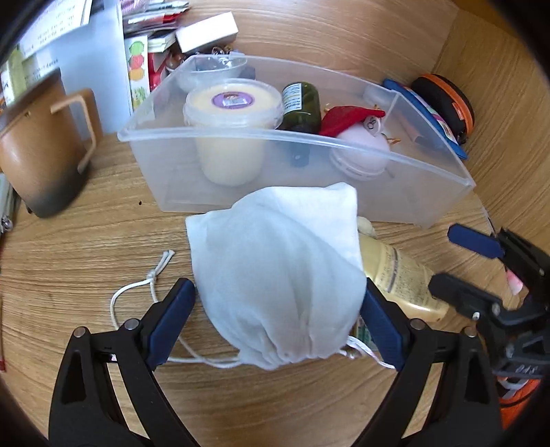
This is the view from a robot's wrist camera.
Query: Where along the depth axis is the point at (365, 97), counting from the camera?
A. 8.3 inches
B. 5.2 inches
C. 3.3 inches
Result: A
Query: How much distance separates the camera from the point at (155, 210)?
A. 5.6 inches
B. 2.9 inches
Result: A
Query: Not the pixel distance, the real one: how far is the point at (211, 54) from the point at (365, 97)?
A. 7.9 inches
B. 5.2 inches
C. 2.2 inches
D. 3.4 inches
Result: A
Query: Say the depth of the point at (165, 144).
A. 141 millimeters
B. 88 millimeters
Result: B
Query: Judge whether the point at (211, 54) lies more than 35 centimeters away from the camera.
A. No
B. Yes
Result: A
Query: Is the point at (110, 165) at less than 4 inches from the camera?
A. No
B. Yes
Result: A
